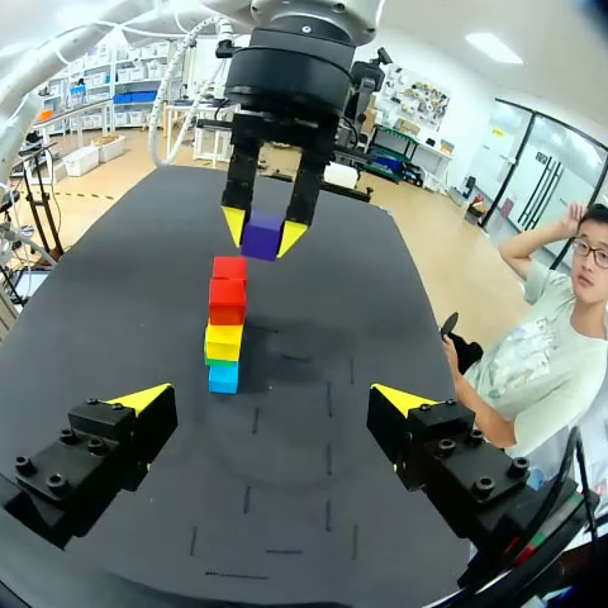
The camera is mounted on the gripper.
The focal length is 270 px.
[request] Please check if the red cube @ x=227, y=291's width goes beyond 2 in.
Options: No | Yes
[reply] No
[request] What distance separates the red cube @ x=227, y=291 from the purple cube @ x=264, y=228?
Options: 7.9 in | 2.4 in | 4.4 in
[reply] 2.4 in
[request] Quick one: depth of the purple cube @ x=264, y=228?
Options: 5.3 in | 14.0 in | 3.3 in | 8.6 in
[reply] 8.6 in
[request] What's the purple cube @ x=264, y=228's width?
Options: 0.3 in | 0.7 in | 1.3 in | 2.4 in
[reply] 1.3 in
